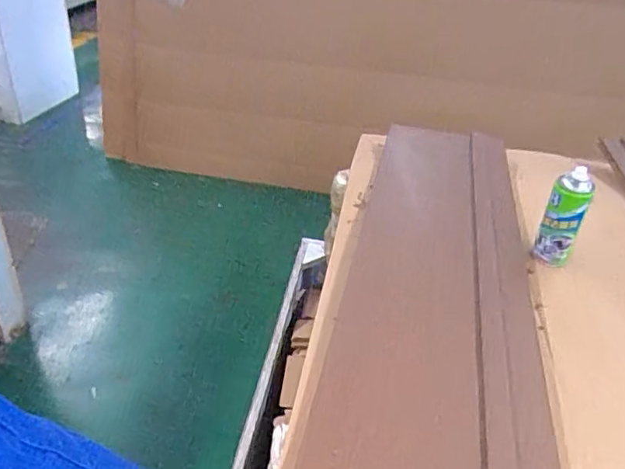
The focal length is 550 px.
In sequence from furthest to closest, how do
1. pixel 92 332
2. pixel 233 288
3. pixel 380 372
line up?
pixel 233 288 > pixel 92 332 > pixel 380 372

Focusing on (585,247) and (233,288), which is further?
(233,288)

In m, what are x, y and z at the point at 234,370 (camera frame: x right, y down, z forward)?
(-0.261, 0.452, 1.832)

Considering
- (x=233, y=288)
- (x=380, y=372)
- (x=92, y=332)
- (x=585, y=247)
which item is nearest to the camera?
(x=585, y=247)

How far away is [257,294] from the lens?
196.9cm

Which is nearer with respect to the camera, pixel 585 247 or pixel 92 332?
pixel 585 247

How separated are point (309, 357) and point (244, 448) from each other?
1.015 ft

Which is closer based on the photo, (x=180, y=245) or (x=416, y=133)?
(x=416, y=133)

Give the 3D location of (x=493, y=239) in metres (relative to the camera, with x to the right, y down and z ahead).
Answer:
(0.381, 0.011, 1.174)

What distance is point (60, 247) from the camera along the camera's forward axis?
6.931 ft

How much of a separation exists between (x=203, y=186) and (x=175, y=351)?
0.709 metres

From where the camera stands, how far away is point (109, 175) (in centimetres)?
244.8

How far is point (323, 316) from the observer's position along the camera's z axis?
1309mm

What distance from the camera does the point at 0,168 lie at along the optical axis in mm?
2190

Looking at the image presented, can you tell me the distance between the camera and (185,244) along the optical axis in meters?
2.159

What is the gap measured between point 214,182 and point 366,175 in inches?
40.70

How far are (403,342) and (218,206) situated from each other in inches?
47.59

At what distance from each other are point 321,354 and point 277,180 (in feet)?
5.592

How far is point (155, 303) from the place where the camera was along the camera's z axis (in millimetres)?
2008

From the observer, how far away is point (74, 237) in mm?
2174

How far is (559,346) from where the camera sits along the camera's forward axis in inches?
40.15

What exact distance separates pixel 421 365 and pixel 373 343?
11.5 cm

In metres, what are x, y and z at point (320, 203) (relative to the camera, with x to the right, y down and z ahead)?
(0.033, -0.138, 2.425)
